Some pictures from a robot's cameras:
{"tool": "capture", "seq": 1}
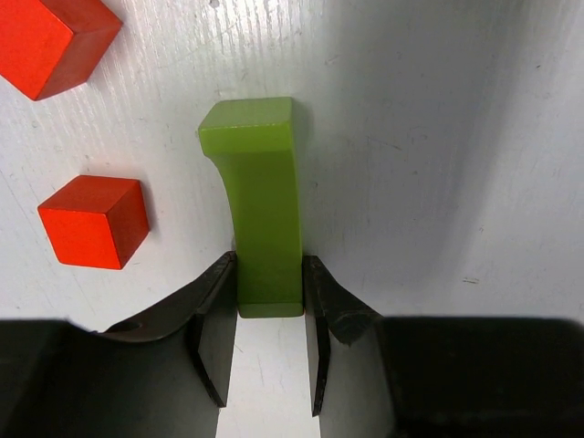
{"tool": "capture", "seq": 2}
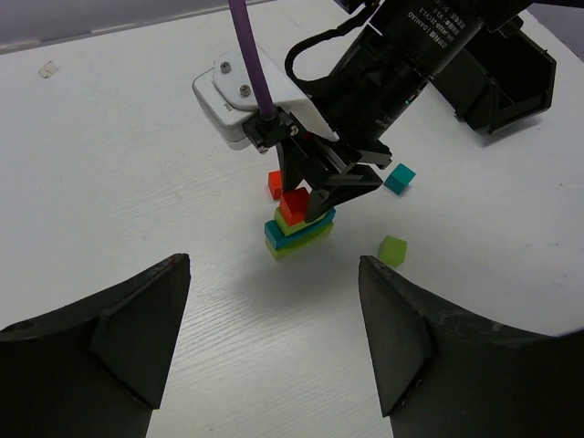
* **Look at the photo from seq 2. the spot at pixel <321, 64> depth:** 55.5 cm
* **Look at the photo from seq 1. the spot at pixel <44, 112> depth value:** 12.5 cm
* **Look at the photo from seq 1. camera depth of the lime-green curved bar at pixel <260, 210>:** 12.1 cm
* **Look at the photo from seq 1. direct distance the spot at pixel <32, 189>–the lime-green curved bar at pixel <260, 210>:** 9.8 cm
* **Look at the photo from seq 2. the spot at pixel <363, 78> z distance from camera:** 23.2 cm
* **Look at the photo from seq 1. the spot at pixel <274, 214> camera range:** 12.1 cm
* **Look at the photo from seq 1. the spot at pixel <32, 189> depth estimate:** 14.4 cm
